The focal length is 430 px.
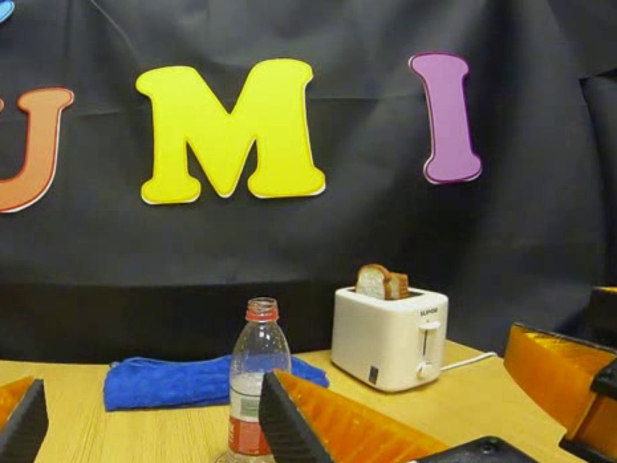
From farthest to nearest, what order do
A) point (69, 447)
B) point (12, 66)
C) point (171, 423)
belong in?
point (12, 66), point (171, 423), point (69, 447)

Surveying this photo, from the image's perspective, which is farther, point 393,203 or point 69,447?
point 393,203

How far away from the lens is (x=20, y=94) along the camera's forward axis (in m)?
0.674

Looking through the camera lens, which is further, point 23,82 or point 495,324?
point 495,324

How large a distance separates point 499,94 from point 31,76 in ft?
3.366

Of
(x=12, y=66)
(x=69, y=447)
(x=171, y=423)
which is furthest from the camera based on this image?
(x=12, y=66)

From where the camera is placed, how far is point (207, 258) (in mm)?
724

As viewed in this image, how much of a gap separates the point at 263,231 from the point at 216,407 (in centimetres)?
35.2

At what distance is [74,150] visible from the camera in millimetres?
687

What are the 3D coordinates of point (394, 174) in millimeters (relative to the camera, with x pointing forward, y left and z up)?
(787, -167, 116)

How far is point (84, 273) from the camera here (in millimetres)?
665

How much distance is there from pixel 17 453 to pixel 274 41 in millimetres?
869

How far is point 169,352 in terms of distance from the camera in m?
0.713

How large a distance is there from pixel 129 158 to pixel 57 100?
0.710ft

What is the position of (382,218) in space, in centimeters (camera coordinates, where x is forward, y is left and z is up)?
(78.9, -14.1, 2.6)

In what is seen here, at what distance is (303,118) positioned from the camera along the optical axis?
0.776 metres

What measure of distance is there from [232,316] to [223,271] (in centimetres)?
9.5

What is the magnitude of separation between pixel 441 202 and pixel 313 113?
12.38 inches

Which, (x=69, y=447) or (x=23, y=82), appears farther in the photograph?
(x=23, y=82)

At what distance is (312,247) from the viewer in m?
0.760

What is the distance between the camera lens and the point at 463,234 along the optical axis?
83.7 cm

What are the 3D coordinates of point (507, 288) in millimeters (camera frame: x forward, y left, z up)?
(837, -440, -136)

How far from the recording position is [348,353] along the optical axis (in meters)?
0.665
